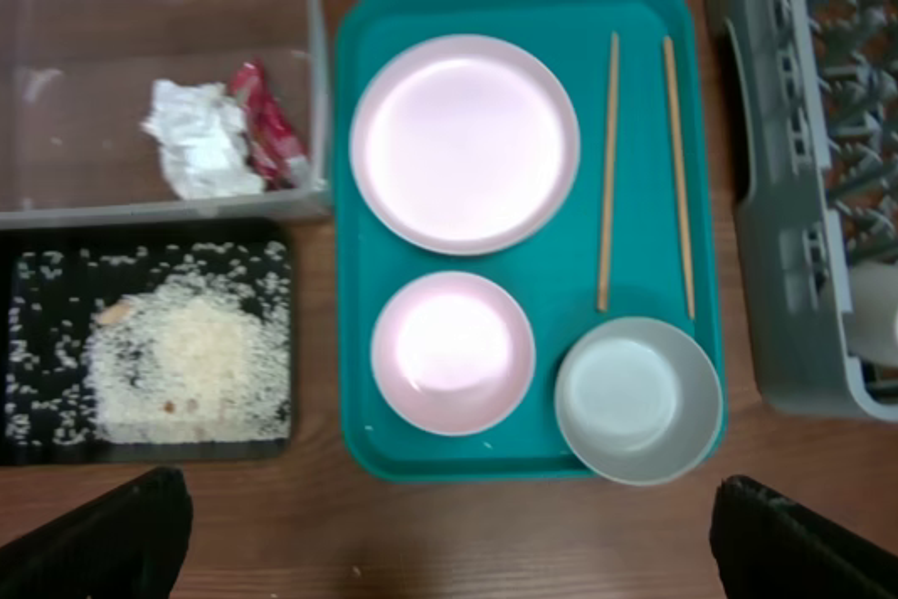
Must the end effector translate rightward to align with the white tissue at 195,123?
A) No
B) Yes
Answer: A) No
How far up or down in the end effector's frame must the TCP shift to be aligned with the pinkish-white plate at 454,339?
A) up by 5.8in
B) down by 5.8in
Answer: B) down by 5.8in
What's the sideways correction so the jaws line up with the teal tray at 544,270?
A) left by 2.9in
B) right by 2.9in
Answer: B) right by 2.9in
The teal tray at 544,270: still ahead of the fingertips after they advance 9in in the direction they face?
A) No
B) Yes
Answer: B) Yes
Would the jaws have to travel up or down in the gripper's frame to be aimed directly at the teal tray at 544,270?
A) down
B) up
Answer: A) down
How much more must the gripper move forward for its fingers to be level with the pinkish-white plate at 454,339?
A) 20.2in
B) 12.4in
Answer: B) 12.4in
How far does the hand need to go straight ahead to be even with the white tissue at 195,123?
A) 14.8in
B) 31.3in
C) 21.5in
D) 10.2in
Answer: A) 14.8in
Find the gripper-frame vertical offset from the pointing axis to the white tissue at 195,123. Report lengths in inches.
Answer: up by 0.5in
